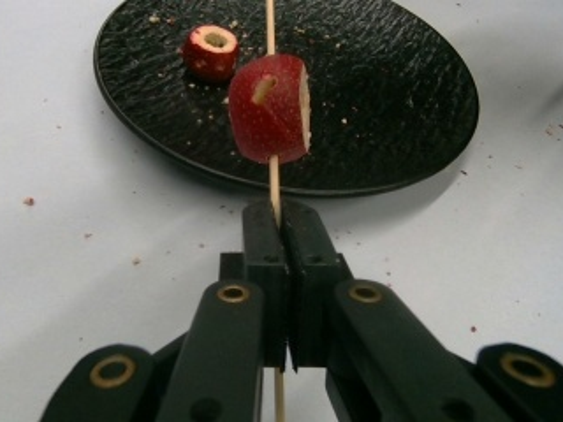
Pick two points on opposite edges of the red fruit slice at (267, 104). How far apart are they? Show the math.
True size ≈ 2.4 cm
Endpoints: (264, 56), (272, 156)
Size in the image = √((272 − 264)² + (156 − 56)²) = 100 px
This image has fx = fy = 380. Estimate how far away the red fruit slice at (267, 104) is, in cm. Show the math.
Depth = focal length × true size / size in the image = 380 × 2.4 / 100 = 9.1 cm
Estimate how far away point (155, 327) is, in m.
0.14
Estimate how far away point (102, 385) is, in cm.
5.4
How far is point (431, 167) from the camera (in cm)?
16.7
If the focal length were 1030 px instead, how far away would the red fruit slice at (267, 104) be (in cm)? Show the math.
Depth = focal length × true size / size in the image = 1030 × 2.4 / 100 = 24.7 cm
